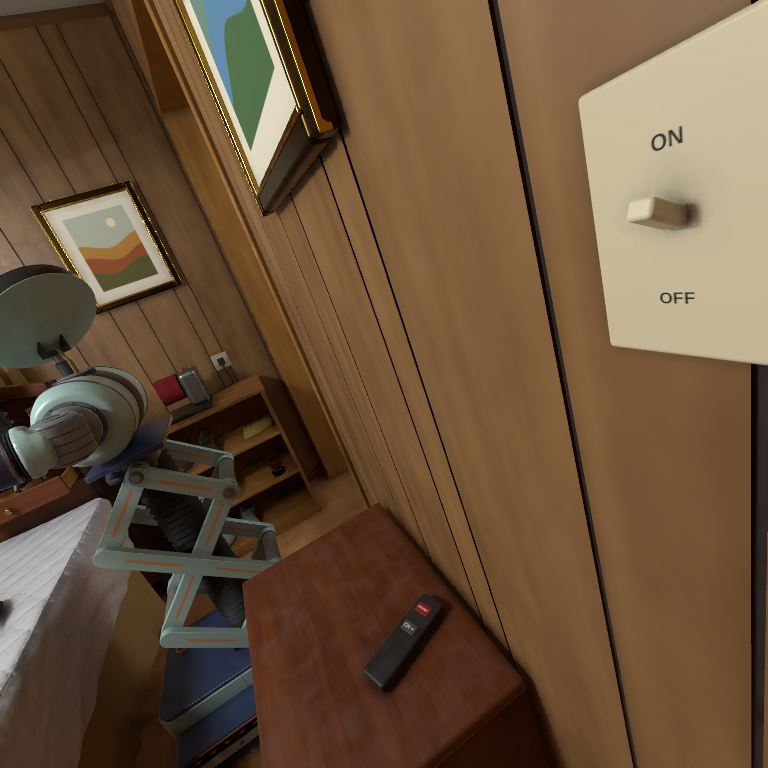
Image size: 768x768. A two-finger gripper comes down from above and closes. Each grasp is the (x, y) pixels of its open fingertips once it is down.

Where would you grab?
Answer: [[387, 632], [423, 658]]

